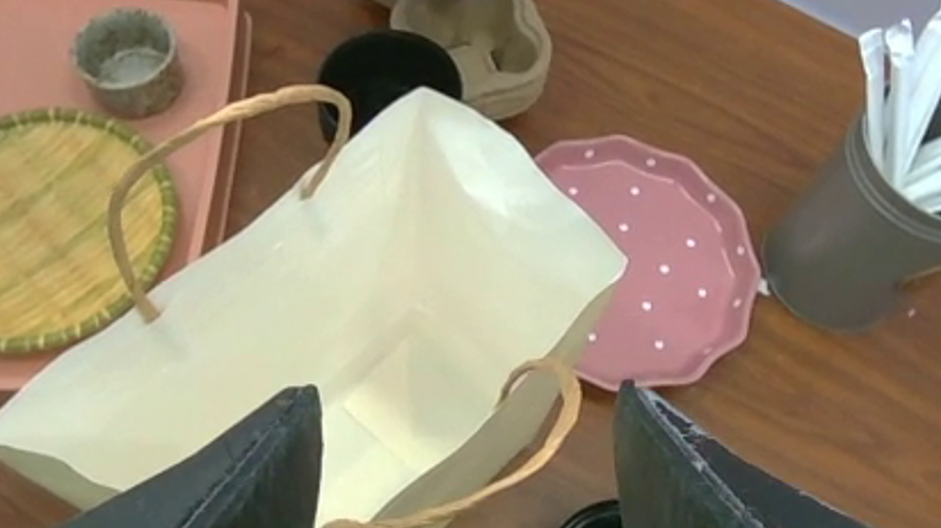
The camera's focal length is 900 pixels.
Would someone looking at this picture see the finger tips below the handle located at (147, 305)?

Yes.

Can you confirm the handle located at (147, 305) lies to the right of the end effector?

No.

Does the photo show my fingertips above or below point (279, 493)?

Above.

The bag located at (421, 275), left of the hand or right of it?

Left.

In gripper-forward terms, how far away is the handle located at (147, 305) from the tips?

12 centimetres.

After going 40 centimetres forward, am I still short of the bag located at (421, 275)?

No.

